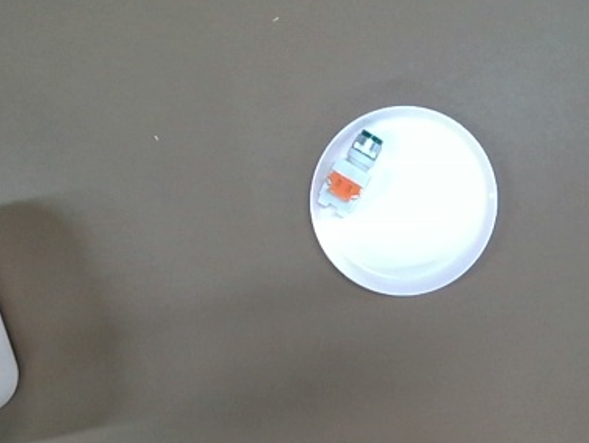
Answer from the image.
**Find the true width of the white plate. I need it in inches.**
7.3 inches.

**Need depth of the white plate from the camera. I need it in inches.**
24.2 inches.

